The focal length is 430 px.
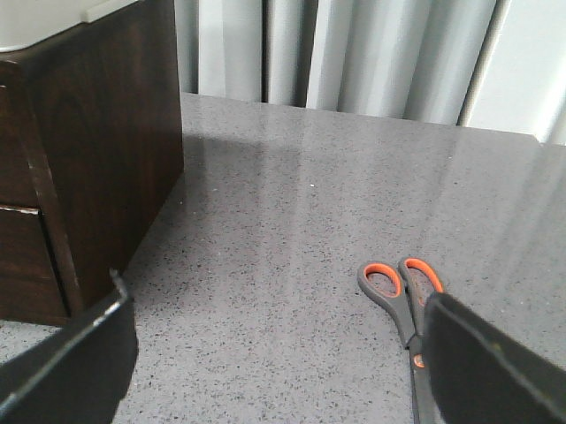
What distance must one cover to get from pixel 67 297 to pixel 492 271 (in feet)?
1.239

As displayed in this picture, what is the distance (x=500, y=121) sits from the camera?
0.700 metres

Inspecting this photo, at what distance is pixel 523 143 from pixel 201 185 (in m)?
0.505

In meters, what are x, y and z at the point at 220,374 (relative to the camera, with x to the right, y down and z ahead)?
(-0.047, 0.124, 0.315)

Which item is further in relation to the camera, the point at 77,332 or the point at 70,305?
the point at 70,305

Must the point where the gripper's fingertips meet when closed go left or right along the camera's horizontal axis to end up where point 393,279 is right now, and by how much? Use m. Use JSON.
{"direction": "right", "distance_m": 0.098}

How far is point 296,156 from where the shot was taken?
59.2 centimetres

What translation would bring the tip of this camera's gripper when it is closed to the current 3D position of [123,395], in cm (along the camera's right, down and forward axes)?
(-4.0, 1.5, -1.1)

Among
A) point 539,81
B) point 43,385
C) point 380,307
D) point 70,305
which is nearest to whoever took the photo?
point 43,385

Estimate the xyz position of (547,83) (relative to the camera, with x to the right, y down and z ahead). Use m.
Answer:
(0.390, -0.178, 0.652)

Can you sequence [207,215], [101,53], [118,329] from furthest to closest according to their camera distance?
[207,215] > [101,53] > [118,329]

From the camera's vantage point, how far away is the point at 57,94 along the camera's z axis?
0.820ft

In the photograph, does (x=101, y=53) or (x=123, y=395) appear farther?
(x=101, y=53)

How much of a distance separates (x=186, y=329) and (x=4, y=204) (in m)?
0.156

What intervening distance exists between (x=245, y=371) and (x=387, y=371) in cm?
10.7

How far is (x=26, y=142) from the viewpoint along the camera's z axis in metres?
0.241

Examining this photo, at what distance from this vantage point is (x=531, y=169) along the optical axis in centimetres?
61.3

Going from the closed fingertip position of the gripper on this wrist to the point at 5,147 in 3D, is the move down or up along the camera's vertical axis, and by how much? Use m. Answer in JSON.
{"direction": "up", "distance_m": 0.063}

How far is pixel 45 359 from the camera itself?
3.14 inches

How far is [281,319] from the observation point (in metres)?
0.360

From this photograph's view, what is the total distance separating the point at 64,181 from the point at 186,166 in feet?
0.923

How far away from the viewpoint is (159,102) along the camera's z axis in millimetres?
417

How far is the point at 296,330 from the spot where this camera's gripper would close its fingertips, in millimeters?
246

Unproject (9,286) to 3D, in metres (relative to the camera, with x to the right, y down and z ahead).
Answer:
(-0.196, 0.059, 0.309)

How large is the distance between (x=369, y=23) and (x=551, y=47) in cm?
26.0

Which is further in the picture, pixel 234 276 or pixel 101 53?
pixel 234 276

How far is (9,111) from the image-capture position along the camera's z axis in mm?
231
